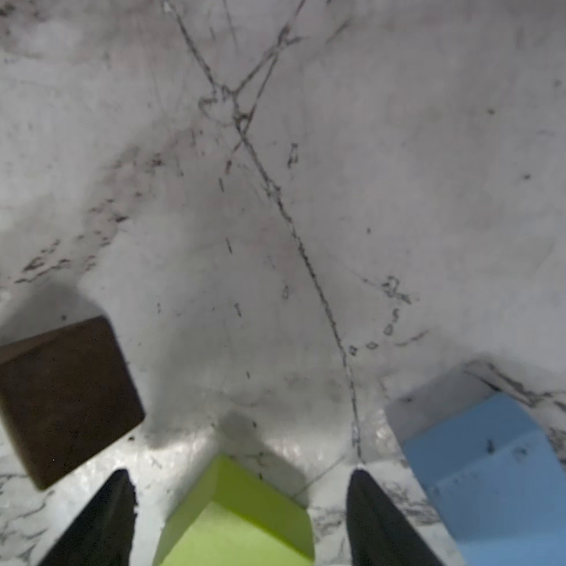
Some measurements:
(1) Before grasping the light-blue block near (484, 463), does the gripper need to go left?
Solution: No.
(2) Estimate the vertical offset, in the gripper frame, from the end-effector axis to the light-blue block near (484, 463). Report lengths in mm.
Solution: Jog 14 millimeters up.
